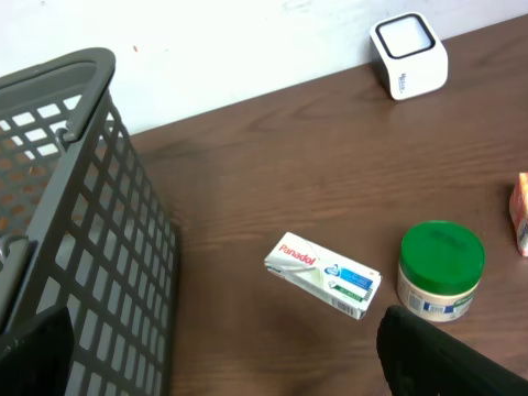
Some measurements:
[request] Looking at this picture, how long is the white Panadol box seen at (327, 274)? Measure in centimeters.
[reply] 12.1
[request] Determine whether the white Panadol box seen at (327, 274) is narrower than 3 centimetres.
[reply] No.
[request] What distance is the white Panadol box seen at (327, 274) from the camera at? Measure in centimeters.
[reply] 38.8
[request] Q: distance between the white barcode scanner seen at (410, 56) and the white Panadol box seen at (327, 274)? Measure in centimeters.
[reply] 37.6
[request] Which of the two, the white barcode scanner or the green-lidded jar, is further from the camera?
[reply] white barcode scanner
